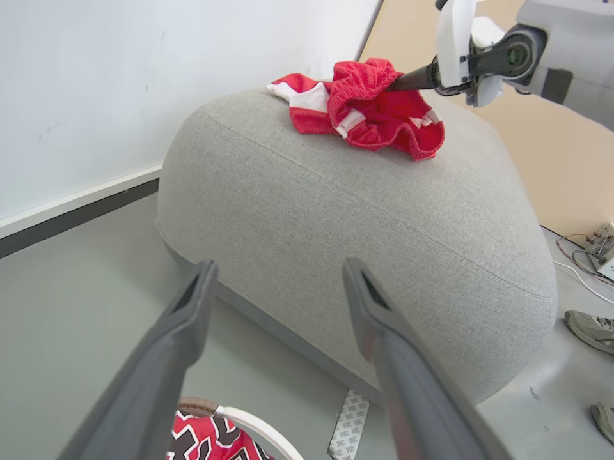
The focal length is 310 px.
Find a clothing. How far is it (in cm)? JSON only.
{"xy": [347, 107], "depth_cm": 38.0}
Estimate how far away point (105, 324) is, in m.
0.495
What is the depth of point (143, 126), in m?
0.644
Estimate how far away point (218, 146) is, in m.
0.405
